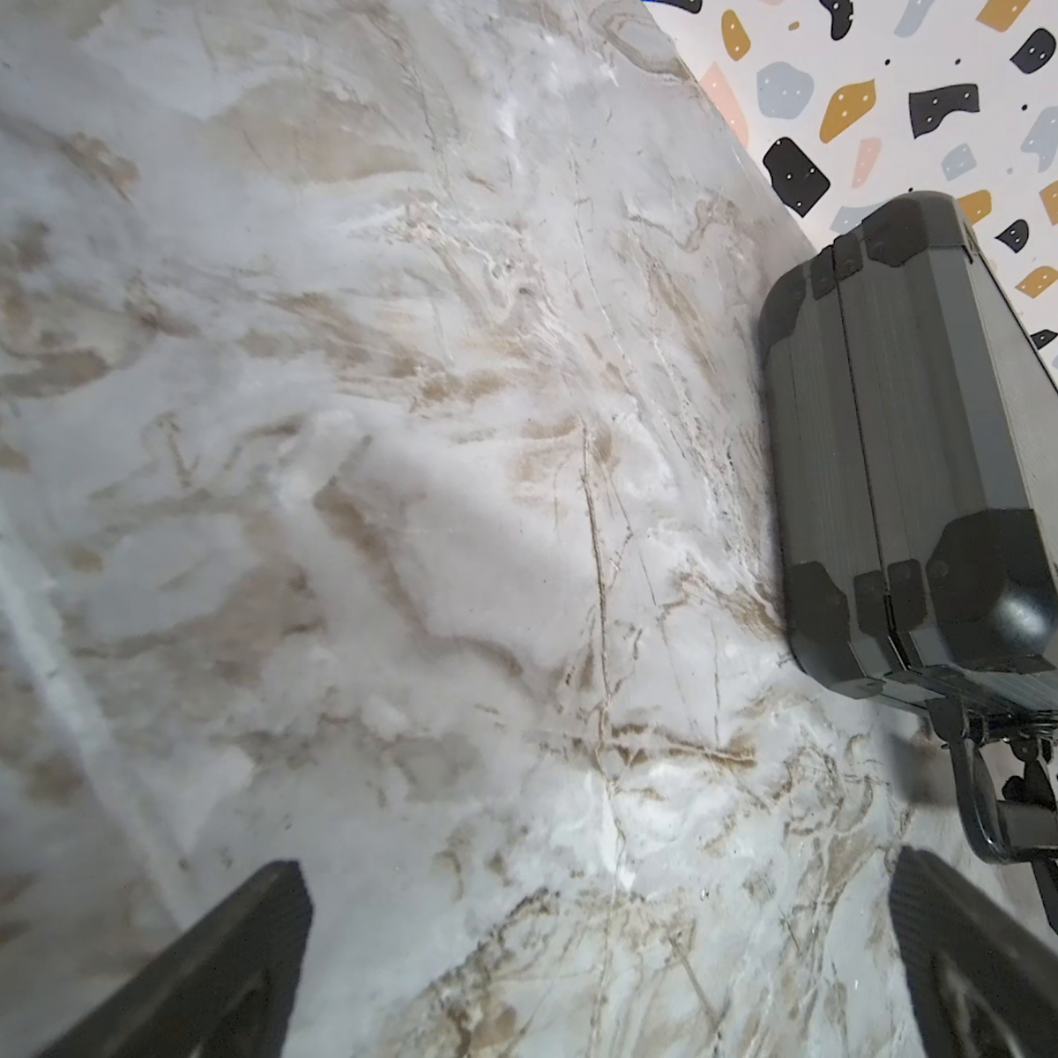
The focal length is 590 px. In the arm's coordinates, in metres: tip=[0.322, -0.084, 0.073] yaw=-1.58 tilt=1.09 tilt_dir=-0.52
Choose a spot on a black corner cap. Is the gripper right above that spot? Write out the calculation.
Black corner cap: pixel (920, 222)
Going straight down, the gripper lands at: (418, 869)
Gap right in the picture ≈ 0.160 m
Gap up in the picture ≈ 0.241 m
Picture right, in the arm's axes = (cos(yaw), sin(yaw)) = (cos(-1.58), sin(-1.58)) = (-0.009, -1.000)
Picture up, in the arm's axes = (-sin(yaw), cos(yaw)) = (1.000, -0.009)
Move = gap right · picture right + gap up · picture up = 0.160 · (-0.009, -1.000) + 0.241 · (1.000, -0.009) = (0.240, -0.162) m
New position = tip + move = (0.322, -0.084) + (0.240, -0.162) = (0.562, -0.246) m
Distance to move = √(0.240² + (-0.162)²) = 0.290 m
Lined up (within 0.02 m)? 0.290 ≥ 0.02, so no
